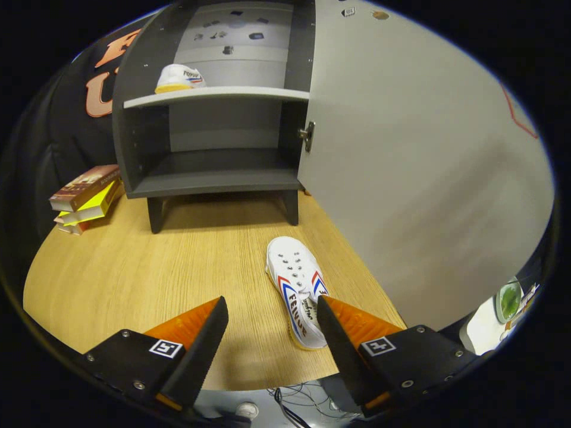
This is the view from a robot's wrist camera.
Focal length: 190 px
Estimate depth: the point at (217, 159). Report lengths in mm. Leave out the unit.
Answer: 463
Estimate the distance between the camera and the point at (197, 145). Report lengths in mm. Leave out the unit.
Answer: 553
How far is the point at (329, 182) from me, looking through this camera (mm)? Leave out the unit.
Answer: 320
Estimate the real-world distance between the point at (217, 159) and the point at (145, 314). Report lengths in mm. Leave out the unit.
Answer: 431
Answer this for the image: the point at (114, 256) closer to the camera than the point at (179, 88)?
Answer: no
